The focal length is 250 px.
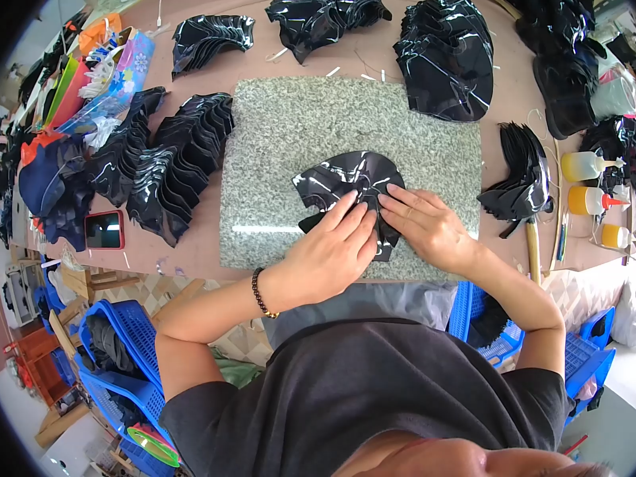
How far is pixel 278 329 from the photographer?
0.43 m

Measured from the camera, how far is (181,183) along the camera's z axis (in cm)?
30.8

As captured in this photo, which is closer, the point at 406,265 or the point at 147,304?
the point at 406,265

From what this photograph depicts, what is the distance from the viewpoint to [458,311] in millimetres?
716

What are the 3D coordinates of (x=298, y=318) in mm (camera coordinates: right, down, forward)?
(-33, 131, 388)

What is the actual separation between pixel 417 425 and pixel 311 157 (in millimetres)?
338

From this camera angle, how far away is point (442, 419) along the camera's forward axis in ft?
0.50

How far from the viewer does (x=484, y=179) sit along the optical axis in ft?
1.10

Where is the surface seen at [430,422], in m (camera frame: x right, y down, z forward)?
(0.096, 0.164, 0.153)

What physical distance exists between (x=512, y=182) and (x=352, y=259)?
29.6 cm

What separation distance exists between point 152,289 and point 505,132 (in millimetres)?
1517

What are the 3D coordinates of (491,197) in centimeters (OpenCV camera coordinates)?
(26.9, -6.5, 30.6)

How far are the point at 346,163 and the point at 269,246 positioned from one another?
0.16 meters

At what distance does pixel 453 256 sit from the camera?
27.5 centimetres

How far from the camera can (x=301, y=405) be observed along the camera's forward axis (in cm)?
18.9

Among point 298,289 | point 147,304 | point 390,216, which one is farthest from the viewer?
point 147,304

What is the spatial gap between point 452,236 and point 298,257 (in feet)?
0.62

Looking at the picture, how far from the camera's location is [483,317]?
2.439 feet

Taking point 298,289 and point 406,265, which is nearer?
point 298,289

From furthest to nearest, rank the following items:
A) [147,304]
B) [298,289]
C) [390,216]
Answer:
1. [147,304]
2. [390,216]
3. [298,289]

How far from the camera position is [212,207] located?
0.37 m

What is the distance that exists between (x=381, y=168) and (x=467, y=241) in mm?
154
